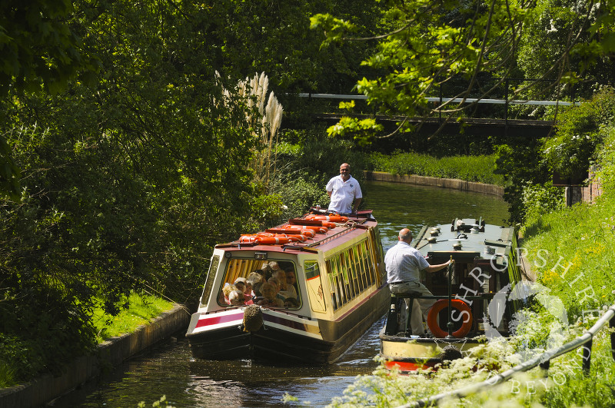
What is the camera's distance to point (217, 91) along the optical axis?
13.1 m

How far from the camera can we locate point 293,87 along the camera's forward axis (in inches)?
1412

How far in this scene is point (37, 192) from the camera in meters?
10.5

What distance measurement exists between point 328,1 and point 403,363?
9117mm

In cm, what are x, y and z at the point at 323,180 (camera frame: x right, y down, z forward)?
(53, -77, 2750)

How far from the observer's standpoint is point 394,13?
25.3ft

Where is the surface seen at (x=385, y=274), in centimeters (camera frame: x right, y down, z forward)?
(167, 151, 1759)

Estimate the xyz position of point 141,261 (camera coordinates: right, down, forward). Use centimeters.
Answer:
(-230, 80, 1138)

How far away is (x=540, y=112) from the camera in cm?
3058

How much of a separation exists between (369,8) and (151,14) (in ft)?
90.9

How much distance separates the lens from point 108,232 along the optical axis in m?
10.8

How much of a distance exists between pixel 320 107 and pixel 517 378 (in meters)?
31.5

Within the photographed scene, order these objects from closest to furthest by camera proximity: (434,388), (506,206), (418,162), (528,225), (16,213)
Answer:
1. (434,388)
2. (16,213)
3. (528,225)
4. (506,206)
5. (418,162)

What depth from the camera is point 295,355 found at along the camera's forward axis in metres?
11.9

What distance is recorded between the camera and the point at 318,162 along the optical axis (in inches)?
1150

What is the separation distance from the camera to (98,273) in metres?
11.0

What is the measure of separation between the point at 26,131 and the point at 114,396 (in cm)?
344

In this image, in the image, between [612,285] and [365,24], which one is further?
[365,24]

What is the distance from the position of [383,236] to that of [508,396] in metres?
21.0

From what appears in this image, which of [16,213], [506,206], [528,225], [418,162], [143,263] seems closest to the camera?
[16,213]

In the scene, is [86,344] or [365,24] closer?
[86,344]

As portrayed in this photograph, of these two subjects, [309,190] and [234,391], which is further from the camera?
[309,190]

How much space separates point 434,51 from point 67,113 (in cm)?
504
